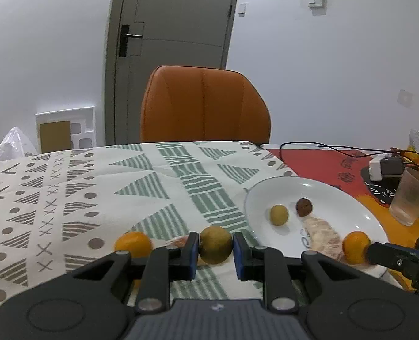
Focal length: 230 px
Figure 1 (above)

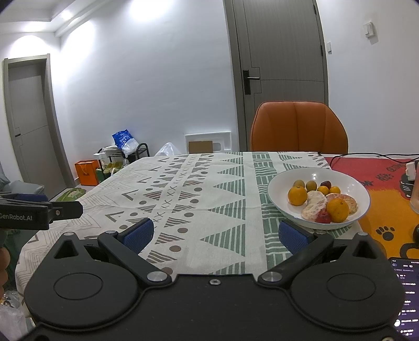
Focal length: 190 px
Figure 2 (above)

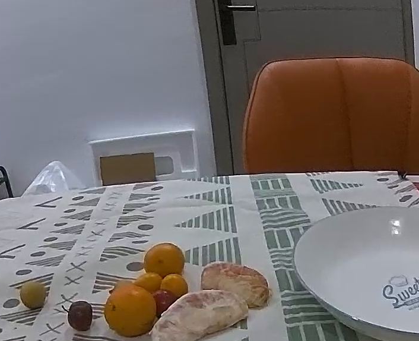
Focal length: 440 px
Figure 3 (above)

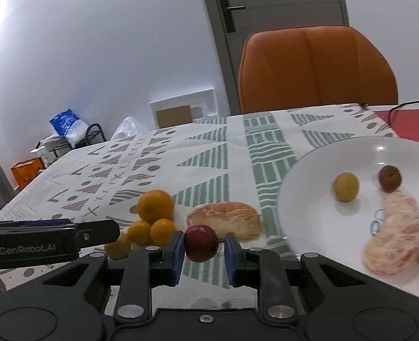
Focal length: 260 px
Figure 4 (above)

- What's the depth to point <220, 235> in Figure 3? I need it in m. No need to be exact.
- 0.49 m.
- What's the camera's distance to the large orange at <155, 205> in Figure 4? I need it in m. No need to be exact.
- The depth is 0.24 m.
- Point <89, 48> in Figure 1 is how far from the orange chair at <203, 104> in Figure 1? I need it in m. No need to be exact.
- My estimate is 1.07 m.
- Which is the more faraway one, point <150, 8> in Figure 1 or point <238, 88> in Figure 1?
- Point <150, 8> in Figure 1, it's more distant.
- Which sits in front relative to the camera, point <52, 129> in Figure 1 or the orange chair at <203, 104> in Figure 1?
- The orange chair at <203, 104> in Figure 1 is closer.
